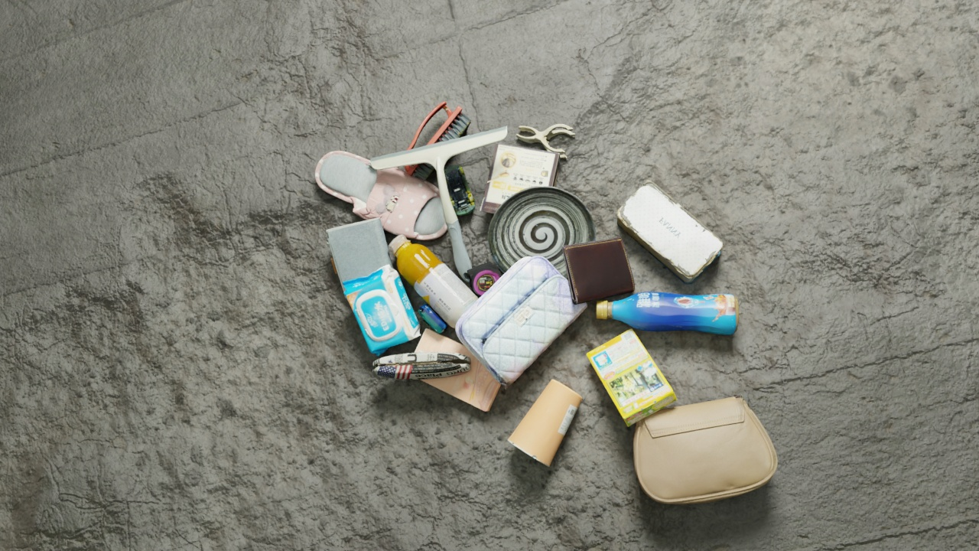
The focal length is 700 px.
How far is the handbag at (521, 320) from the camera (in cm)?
113.5
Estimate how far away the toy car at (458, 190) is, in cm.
123.4
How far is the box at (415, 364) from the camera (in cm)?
115.4
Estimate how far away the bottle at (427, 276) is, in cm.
119.6
